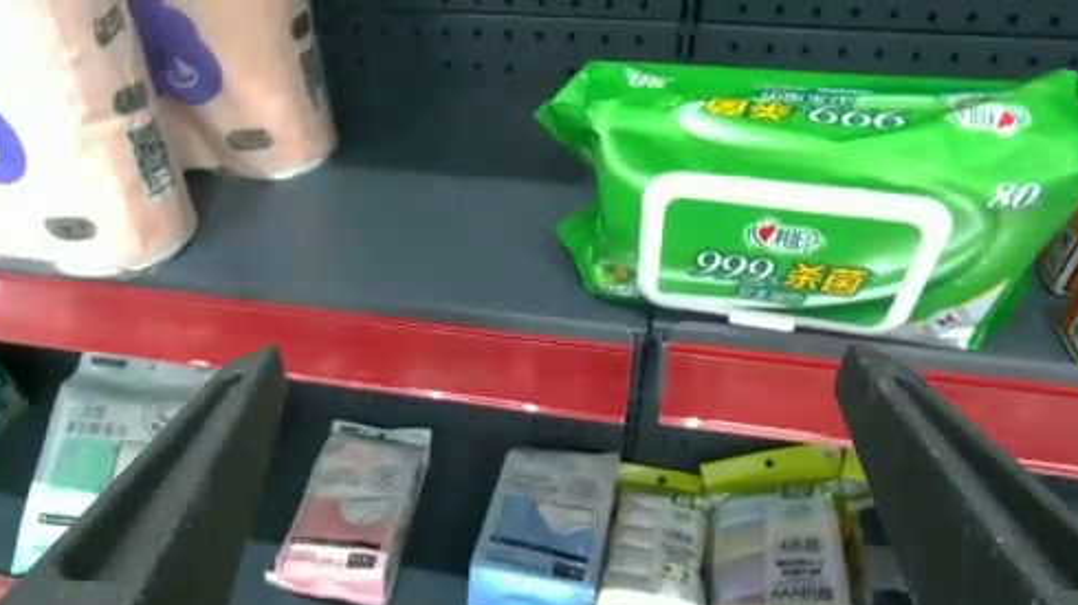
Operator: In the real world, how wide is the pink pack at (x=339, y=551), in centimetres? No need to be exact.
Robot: 12 cm
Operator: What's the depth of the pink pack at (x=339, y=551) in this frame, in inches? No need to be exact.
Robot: 28 in
